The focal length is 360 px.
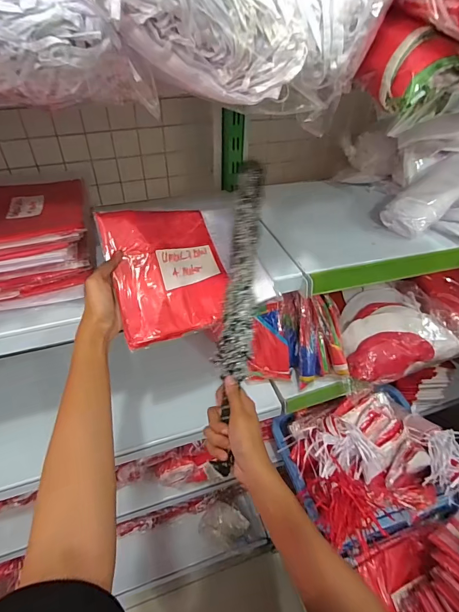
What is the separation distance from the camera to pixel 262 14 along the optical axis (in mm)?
246

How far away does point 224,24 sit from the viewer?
24.1 cm

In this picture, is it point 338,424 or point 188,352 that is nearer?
point 338,424

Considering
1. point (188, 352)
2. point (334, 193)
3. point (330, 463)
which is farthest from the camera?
point (188, 352)

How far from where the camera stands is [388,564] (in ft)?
2.538

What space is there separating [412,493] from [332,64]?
2.981 feet

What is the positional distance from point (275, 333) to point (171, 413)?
28.8cm

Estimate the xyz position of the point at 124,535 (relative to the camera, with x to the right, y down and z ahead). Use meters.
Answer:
(-0.337, 0.737, 1.146)

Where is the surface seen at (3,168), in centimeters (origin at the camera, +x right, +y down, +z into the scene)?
(-42.6, -26.0, 68.2)

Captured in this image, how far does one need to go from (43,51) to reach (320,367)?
2.423 ft

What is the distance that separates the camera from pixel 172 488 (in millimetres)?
959

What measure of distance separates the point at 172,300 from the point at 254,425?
202 millimetres

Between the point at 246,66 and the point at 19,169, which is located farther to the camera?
the point at 19,169

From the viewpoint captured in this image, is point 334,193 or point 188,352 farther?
point 188,352

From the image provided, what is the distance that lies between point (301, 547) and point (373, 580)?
0.512 m

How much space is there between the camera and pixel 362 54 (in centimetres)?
31.0

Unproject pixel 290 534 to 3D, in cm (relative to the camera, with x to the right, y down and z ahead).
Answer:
(6.8, 25.5, 39.9)

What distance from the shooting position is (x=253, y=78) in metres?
0.278

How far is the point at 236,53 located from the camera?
25.7 centimetres

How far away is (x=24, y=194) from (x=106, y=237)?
0.228 meters

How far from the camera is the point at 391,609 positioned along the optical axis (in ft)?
2.377

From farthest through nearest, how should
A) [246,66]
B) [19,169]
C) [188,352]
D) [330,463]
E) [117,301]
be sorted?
[188,352]
[330,463]
[19,169]
[117,301]
[246,66]

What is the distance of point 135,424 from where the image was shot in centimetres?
75.1
